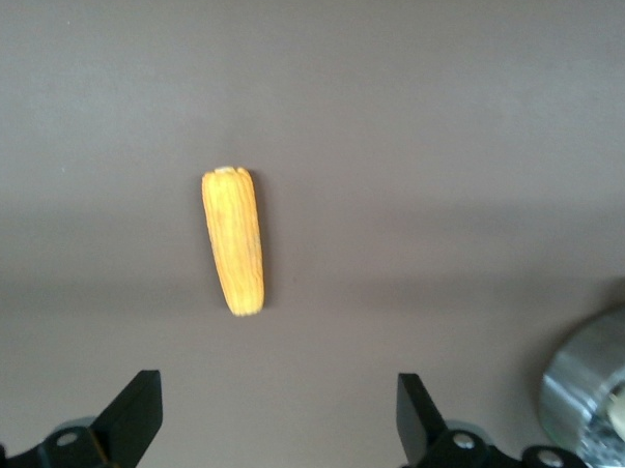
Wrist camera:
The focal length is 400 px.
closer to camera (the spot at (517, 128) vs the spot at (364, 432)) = spot at (517, 128)
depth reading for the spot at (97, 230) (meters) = 0.443
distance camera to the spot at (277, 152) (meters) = 0.422
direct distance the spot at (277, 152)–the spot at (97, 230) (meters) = 0.219
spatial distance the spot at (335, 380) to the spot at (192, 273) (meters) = 0.211
